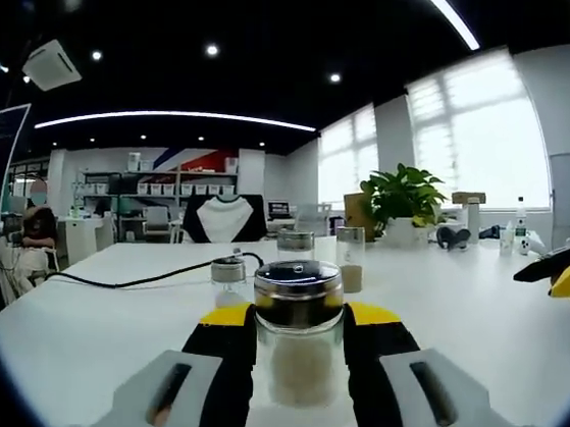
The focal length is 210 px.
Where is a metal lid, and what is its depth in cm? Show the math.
Pixel: (289, 239)
Opposite edges: (277, 239), (313, 239)
Size in the image = 313 - 277 = 36 px
True size ≈ 5.1 cm
Depth = focal length × true size / size in the image = 210 × 5.1 / 36 = 29.8 cm
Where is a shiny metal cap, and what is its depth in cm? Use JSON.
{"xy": [298, 294], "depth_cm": 9.1}
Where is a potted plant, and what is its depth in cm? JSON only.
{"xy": [402, 202], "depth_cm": 82.2}
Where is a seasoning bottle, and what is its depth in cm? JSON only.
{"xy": [350, 242], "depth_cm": 37.7}
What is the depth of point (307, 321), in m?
0.09
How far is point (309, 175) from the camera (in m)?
4.79
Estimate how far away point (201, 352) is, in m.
0.06
